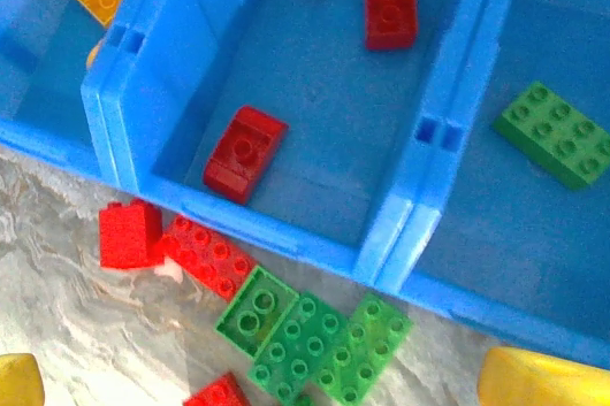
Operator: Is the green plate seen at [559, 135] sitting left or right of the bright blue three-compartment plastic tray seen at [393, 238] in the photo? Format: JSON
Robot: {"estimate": "right"}
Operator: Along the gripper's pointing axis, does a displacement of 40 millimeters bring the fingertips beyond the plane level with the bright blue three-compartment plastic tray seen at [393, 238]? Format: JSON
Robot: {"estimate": false}
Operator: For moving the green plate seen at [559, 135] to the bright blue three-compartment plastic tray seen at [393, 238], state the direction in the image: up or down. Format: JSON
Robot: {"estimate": "down"}
